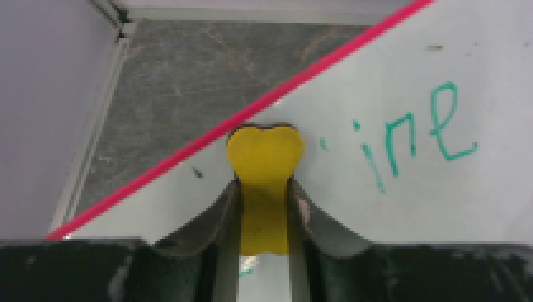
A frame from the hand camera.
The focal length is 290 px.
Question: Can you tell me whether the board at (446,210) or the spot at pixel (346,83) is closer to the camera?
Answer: The spot at pixel (346,83)

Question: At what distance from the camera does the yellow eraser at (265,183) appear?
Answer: 5.5 inches

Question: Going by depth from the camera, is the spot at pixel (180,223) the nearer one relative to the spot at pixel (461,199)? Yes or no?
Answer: Yes

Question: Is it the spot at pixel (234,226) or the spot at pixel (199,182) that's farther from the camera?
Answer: The spot at pixel (199,182)

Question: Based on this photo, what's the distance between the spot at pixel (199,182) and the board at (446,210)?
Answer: 6.3 inches

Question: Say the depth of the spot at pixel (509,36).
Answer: 6.3 inches

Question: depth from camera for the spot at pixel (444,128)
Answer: 6.8 inches

